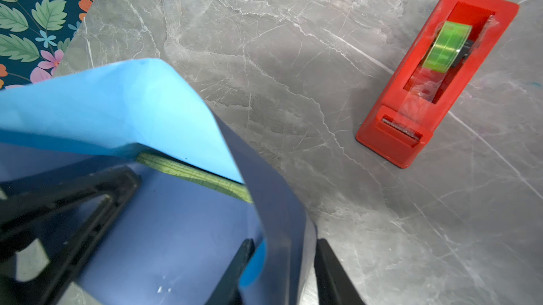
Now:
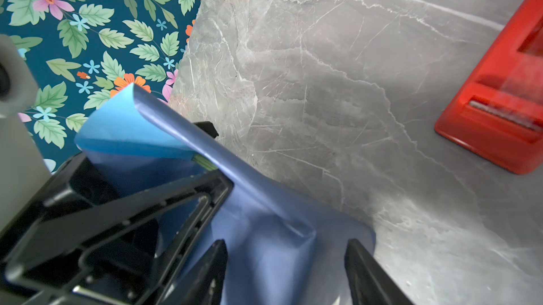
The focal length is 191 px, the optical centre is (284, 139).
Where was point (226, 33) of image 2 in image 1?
[149, 21]
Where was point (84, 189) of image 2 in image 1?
moved
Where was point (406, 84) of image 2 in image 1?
[335, 102]
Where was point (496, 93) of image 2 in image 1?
[396, 114]
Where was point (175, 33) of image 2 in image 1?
[61, 2]
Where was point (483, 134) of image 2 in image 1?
[387, 141]
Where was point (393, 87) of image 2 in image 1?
[325, 103]
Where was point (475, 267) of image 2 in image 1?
[382, 236]
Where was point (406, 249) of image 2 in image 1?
[339, 233]
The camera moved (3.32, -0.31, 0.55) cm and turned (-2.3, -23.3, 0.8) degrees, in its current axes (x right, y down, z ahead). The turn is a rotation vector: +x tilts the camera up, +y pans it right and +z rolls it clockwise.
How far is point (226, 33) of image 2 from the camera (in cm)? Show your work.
Match in image 1: (149, 21)
Lens distortion: small, but non-square pixels can throw off triangulation
Estimated depth ~ 44.3 cm
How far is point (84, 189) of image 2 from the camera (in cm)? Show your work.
Match in image 1: it moved, so can't triangulate
Estimated depth ~ 11.4 cm
